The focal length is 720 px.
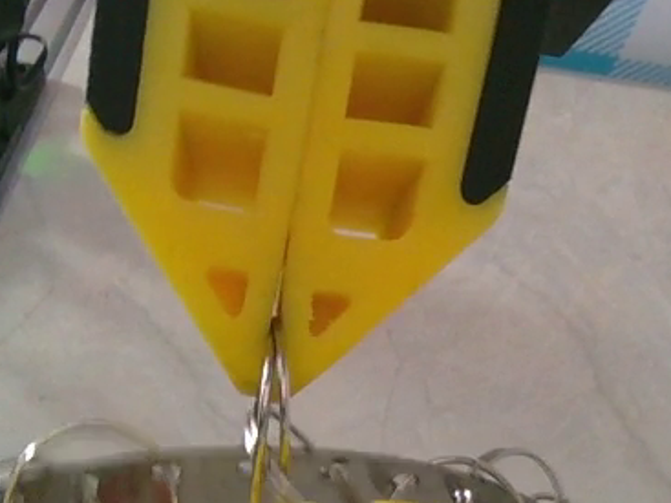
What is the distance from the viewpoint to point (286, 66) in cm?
8.1

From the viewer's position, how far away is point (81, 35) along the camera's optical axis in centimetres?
58.3

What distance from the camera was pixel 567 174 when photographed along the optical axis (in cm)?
56.5

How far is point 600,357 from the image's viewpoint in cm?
42.5

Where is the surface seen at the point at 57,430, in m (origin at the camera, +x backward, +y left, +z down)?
(-0.328, 0.128, 0.083)

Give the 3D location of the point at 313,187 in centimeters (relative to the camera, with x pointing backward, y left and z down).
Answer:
(-8.4, 0.3, -0.7)

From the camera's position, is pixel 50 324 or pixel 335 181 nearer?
pixel 335 181

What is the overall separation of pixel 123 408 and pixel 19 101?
25.5 cm

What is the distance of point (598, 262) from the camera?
49.2cm

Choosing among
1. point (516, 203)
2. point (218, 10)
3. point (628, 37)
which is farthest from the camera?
point (628, 37)

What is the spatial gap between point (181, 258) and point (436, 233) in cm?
3.0

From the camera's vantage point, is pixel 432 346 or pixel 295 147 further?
pixel 432 346

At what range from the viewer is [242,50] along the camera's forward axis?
83mm

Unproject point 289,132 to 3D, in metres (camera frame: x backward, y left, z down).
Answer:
(-0.082, 0.005, -0.014)

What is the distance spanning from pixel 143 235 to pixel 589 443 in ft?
1.148

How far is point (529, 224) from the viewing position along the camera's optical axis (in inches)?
20.05

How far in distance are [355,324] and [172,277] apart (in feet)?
0.073

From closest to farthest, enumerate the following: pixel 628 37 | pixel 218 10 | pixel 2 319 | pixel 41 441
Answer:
pixel 218 10
pixel 41 441
pixel 2 319
pixel 628 37

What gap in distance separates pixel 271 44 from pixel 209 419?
0.290 metres

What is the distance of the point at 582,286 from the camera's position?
0.471 metres

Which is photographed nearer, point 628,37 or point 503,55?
point 503,55

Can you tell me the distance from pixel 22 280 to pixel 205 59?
0.343 metres

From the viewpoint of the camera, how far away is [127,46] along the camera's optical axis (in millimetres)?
80
